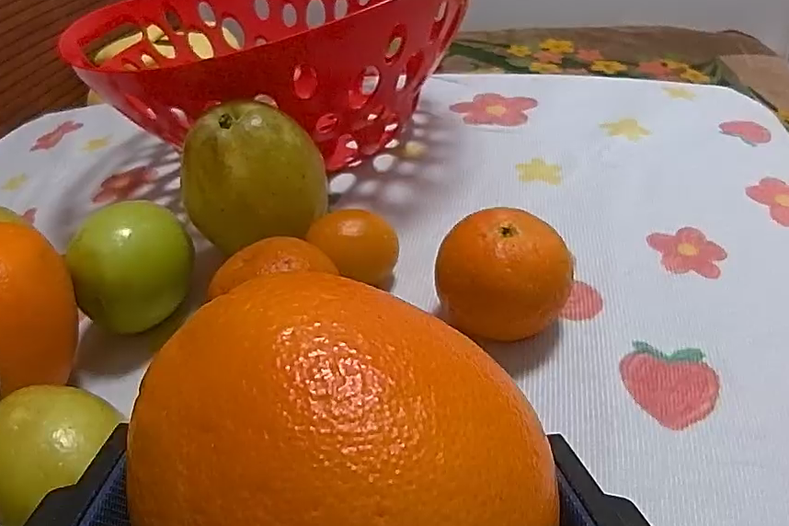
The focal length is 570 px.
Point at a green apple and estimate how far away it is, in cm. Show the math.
Pixel: (131, 253)
Endpoints: (115, 204), (149, 328)
Size in pixels = √((149 − 115)² + (328 − 204)²) = 129 px
Physical size ≈ 4.9 cm
Distance from the camera = focal length × physical size / size in pixels = 570 × 4.9 / 129 = 21.7 cm
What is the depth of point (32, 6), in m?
0.904
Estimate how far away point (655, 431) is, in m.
0.145
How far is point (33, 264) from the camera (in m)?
0.169
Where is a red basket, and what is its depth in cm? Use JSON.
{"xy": [341, 45], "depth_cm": 21.4}
